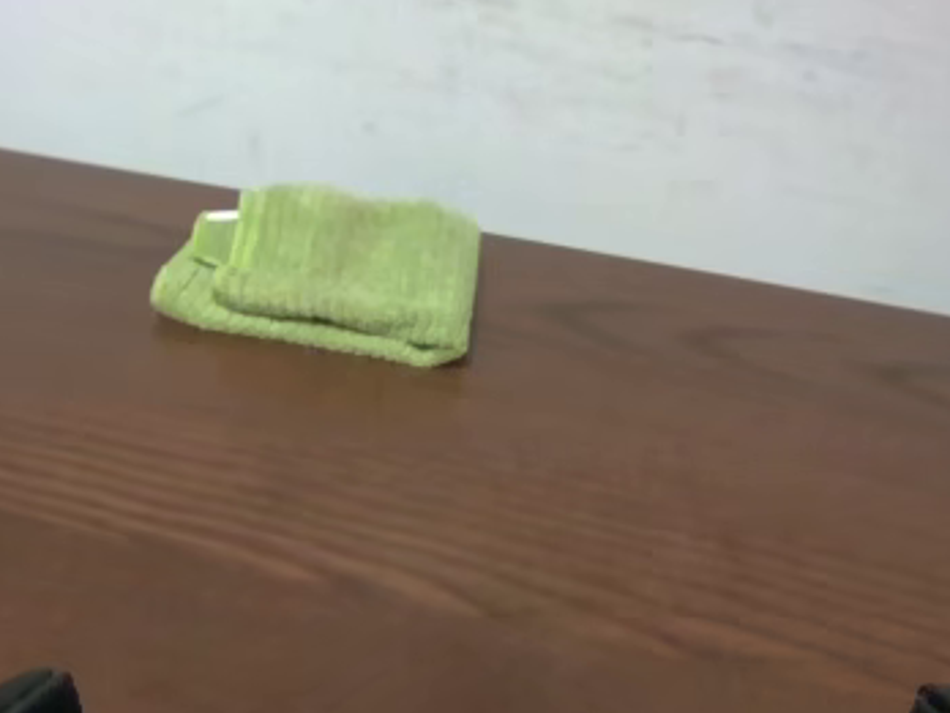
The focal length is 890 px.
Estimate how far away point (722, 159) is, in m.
0.615
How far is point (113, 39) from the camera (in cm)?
64.8
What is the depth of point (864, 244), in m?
0.626
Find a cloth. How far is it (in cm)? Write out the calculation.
Position in the image: (334, 271)
Edge pixels: (188, 243), (473, 293)
Size in the image = √((473 − 188)² + (293 − 243)²) = 289 px
Physical size ≈ 16.1 cm
Distance = focal length × physical size / size in the image = 890 × 16.1 / 289 = 49.6 cm
